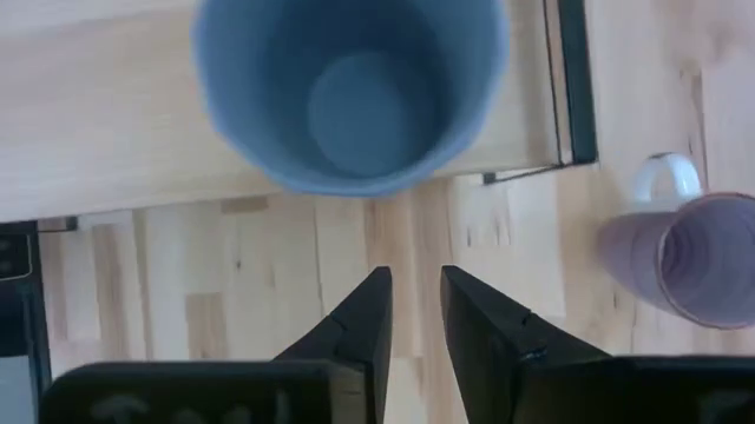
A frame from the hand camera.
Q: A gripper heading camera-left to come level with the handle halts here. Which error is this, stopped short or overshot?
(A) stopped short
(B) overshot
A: (B) overshot
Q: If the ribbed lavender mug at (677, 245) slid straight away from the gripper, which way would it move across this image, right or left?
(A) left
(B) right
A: (B) right
